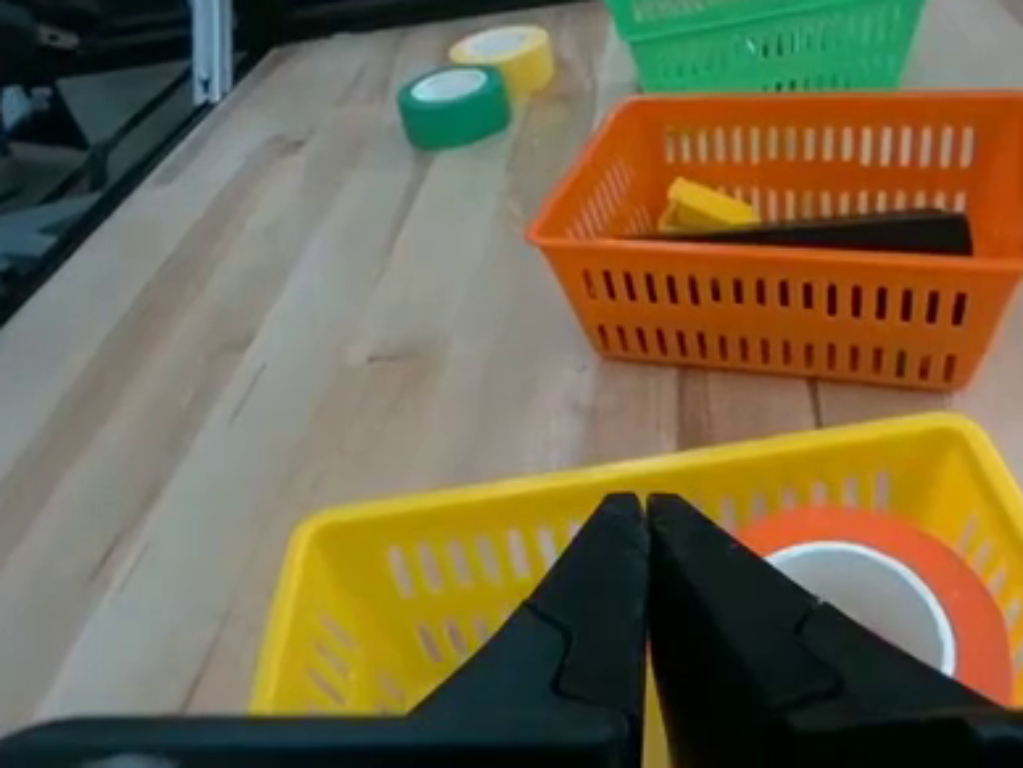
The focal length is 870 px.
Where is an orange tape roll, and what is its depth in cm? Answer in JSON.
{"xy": [855, 555], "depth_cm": 16.4}
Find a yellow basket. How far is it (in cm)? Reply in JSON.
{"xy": [415, 568], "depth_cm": 19.7}
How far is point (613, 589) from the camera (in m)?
0.079
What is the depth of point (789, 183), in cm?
33.9
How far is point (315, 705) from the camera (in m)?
0.177
